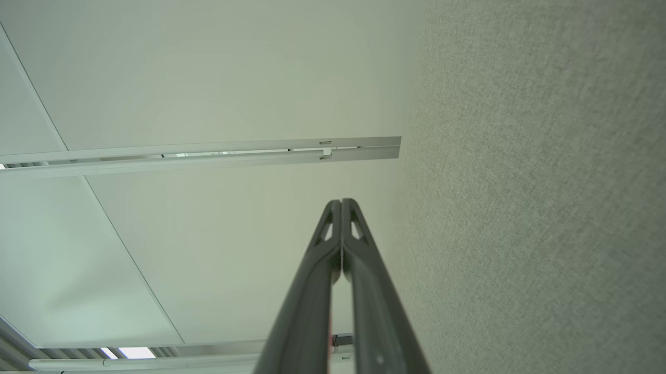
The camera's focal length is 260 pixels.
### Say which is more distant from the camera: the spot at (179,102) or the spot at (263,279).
the spot at (263,279)

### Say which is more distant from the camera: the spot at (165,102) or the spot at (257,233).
the spot at (257,233)

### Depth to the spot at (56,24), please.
0.463 m

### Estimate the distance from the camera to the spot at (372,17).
0.516 m

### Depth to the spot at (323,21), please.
0.498 m

